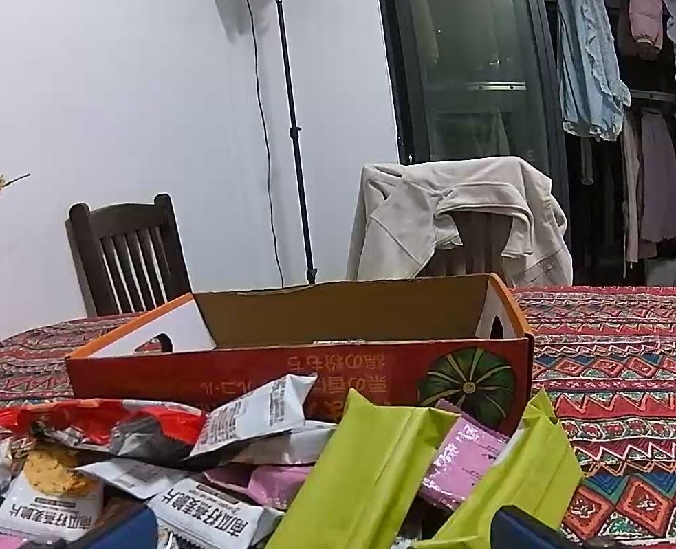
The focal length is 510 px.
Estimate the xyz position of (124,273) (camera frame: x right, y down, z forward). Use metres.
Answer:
(-0.491, -0.018, 1.115)

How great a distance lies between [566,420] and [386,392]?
13.1 centimetres

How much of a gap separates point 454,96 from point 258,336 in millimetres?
1851

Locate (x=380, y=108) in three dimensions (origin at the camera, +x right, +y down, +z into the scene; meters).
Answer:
(0.172, -0.688, 2.016)

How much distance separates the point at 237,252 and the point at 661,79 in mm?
2769

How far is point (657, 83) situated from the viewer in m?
2.622

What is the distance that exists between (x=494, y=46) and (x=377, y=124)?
0.657 metres

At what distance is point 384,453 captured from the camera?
0.192m

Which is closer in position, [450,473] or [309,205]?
[450,473]

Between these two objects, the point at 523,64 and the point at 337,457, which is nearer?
the point at 337,457

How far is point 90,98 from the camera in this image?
1088 mm

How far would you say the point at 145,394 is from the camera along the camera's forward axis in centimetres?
33.3

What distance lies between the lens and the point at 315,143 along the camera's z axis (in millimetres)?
1988

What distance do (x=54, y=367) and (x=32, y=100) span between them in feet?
2.108

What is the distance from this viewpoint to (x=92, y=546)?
0.277 ft

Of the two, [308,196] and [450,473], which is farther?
[308,196]

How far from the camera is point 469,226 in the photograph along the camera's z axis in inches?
50.82

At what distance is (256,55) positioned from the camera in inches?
74.91

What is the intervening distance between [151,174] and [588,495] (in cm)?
132.6

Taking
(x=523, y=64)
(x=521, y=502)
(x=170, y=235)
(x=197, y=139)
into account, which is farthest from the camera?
(x=523, y=64)

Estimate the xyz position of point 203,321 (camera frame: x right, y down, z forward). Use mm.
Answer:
(-152, 50, 562)

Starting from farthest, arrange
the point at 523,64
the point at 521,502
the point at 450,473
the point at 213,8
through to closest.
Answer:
the point at 523,64, the point at 213,8, the point at 450,473, the point at 521,502

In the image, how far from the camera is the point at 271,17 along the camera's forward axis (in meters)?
1.894
